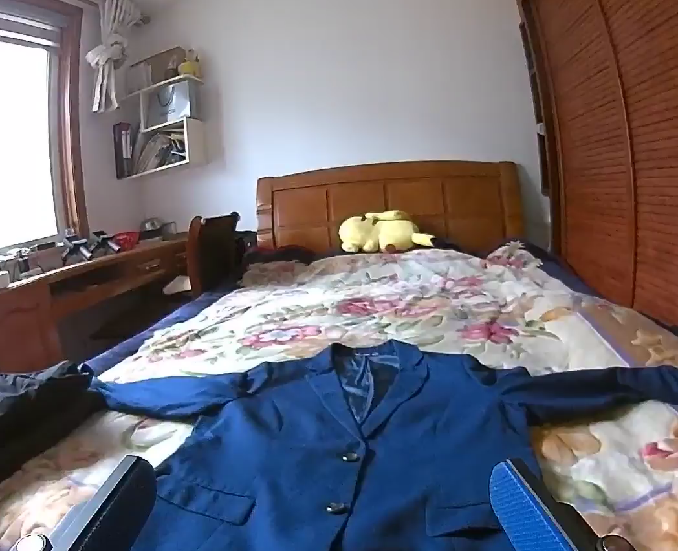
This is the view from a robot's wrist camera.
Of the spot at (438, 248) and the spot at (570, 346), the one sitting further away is the spot at (438, 248).
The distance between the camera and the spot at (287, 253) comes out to 1.94 m.
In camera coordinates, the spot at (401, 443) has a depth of 0.46 m.
